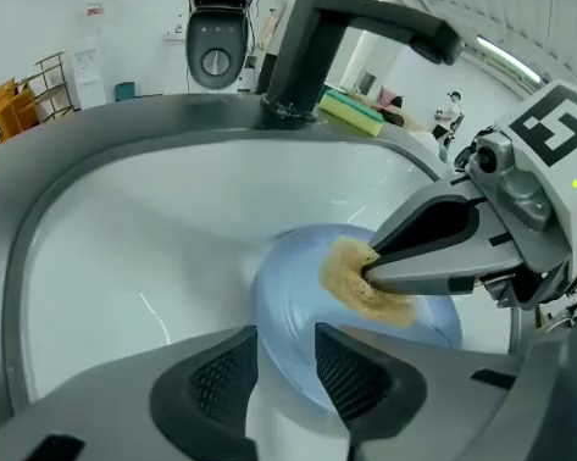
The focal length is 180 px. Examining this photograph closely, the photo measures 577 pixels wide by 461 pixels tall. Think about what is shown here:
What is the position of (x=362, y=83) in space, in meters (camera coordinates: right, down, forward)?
(1.445, -2.831, 2.887)

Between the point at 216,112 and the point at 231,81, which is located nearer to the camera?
the point at 216,112

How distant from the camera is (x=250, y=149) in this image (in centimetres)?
15.1

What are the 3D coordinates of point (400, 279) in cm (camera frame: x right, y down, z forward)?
(7.0, 3.0, 10.3)

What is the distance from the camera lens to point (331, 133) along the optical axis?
0.190m

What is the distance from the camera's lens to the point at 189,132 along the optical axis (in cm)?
11.9

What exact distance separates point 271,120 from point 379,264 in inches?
6.23

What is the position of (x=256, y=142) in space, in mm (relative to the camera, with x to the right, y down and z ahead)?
(-27, -78, 151)

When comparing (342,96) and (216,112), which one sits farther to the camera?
(342,96)

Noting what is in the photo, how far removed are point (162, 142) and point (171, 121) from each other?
2.7 cm

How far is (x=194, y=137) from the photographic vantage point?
12.1cm

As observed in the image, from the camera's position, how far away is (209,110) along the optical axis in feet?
0.473

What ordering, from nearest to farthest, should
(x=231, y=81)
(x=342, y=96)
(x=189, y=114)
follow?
(x=189, y=114), (x=342, y=96), (x=231, y=81)

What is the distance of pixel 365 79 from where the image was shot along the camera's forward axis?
9.301 feet

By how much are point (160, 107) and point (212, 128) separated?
64 millimetres

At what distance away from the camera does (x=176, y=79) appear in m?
1.262

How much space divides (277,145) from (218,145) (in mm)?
54

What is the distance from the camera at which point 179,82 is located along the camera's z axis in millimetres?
1298

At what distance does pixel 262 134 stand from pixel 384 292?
0.160m

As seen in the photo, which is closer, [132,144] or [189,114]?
[132,144]

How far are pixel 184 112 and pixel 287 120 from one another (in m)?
0.098

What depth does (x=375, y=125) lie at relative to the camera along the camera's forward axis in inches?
8.41

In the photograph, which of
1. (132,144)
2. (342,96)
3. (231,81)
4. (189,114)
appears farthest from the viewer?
(231,81)
